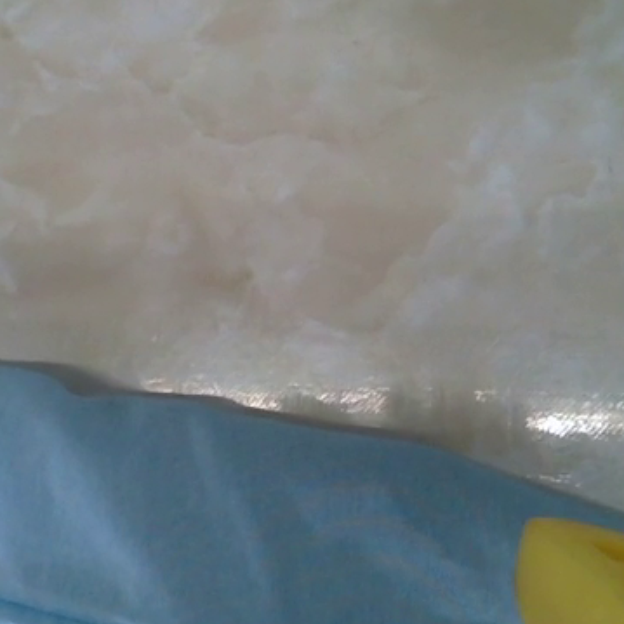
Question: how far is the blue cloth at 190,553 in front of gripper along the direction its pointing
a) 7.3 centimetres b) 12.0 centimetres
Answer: a) 7.3 centimetres

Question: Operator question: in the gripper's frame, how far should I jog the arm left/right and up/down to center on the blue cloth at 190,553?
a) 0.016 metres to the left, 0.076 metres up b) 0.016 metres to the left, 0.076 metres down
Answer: b) 0.016 metres to the left, 0.076 metres down

